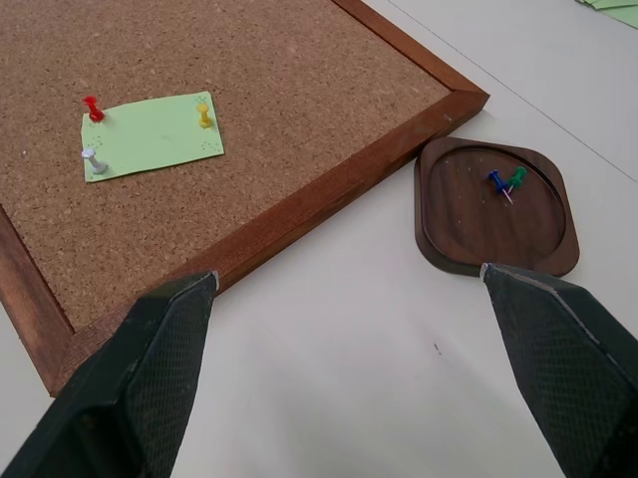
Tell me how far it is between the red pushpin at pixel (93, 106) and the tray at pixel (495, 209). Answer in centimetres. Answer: Best guess: 23.7 cm.
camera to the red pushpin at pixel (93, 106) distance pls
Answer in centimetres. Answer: It's about 21.8 cm away.
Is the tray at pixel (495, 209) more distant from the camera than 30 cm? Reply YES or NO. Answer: NO
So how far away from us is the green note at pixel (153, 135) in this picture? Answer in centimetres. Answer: Estimated at 22.2 cm.
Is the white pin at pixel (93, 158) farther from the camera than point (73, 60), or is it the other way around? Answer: My answer is point (73, 60).
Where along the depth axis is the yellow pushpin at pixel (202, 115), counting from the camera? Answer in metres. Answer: 0.224 m from the camera.
